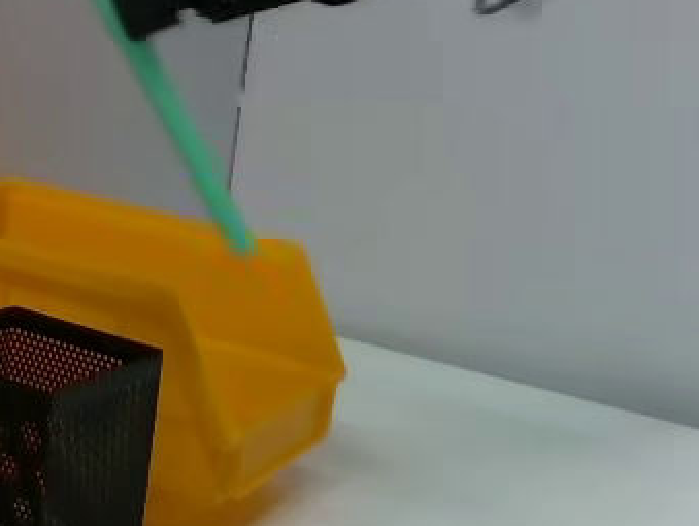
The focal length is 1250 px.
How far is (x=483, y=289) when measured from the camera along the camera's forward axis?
941 mm

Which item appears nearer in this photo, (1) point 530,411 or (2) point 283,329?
(2) point 283,329

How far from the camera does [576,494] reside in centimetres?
70.4

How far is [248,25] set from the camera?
3.130ft

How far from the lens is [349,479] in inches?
26.33

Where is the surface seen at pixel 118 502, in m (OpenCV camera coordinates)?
(-0.086, 0.089, 0.459)

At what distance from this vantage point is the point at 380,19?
3.053ft

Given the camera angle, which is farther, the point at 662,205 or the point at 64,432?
the point at 662,205

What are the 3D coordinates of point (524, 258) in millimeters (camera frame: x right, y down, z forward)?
(128, -3, 928)

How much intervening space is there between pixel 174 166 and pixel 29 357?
1.364ft

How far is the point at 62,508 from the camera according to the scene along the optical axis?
1.394ft

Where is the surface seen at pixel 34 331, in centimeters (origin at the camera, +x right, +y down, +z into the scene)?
(-12.4, 2.7, 48.9)

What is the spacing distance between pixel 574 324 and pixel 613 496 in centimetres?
23.3

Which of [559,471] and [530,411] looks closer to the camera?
[559,471]

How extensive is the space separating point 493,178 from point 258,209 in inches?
7.28

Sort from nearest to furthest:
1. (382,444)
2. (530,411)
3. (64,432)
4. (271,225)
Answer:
(64,432) < (382,444) < (530,411) < (271,225)

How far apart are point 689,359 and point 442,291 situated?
0.602 feet

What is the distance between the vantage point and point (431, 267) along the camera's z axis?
0.949m

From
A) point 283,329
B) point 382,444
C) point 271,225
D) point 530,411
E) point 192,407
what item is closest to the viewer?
point 192,407

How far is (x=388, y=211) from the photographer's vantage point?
3.124 feet

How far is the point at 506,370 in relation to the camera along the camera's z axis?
3.100ft

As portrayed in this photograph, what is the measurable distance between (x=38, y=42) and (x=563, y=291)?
42.1 centimetres

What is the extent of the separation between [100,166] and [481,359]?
32.9 centimetres
